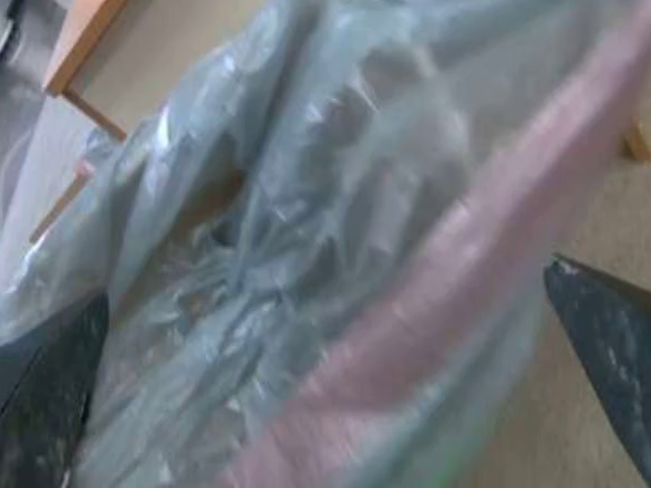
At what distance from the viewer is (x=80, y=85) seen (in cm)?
50.4

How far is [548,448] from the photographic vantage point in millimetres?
530

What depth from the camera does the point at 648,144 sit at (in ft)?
1.78

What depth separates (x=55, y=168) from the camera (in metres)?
2.12

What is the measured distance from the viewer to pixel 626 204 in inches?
21.61

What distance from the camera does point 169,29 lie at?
472 millimetres

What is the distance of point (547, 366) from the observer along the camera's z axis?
552 mm

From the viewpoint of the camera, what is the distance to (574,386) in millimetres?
531

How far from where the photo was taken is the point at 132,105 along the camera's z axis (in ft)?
1.75
